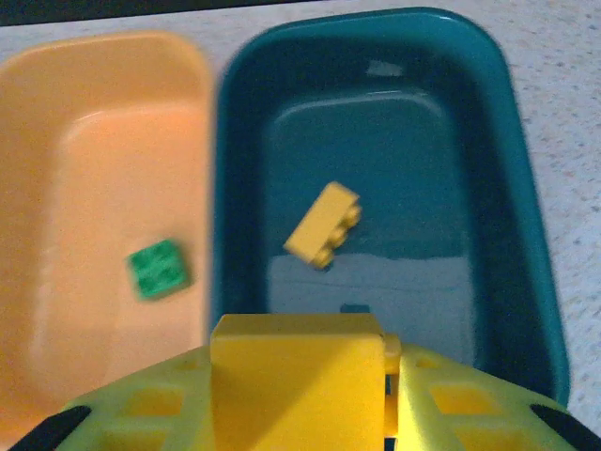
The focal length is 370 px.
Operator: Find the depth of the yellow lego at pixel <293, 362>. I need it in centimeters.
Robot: about 7.4 cm
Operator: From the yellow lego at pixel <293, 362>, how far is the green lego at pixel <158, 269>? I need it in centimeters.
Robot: about 19.3 cm
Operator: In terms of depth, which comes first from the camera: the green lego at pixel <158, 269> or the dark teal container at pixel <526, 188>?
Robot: the dark teal container
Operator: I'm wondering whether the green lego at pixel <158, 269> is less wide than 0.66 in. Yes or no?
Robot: no
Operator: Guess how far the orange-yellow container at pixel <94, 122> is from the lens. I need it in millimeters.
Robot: about 295 mm
